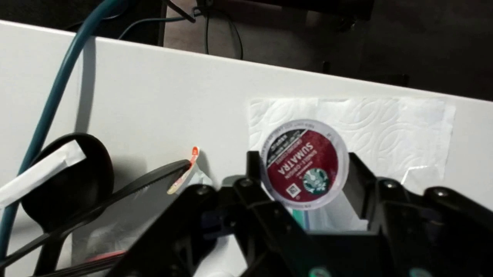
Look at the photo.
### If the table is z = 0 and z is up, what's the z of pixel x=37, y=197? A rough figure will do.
3 centimeters

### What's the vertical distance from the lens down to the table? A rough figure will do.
25 centimeters

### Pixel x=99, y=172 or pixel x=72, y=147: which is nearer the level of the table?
pixel x=99, y=172

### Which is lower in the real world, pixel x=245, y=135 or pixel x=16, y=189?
pixel x=245, y=135

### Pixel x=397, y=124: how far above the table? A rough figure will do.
0 centimeters

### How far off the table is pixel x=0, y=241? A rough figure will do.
3 centimeters

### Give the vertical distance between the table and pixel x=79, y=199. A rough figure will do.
2 centimeters

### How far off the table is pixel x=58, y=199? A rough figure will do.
3 centimeters

